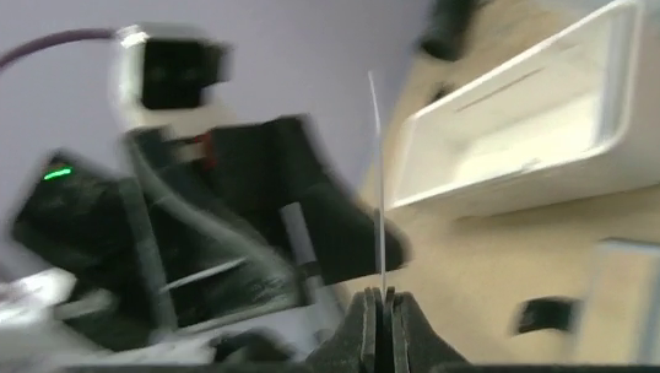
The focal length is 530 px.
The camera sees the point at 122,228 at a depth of 33.4 centimetres.
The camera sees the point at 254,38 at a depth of 74.1 centimetres.
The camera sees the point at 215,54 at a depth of 30.3 centimetres.
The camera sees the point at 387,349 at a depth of 9.5 centimetres.
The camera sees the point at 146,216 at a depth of 25.7 centimetres.
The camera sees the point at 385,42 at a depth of 76.6 centimetres.
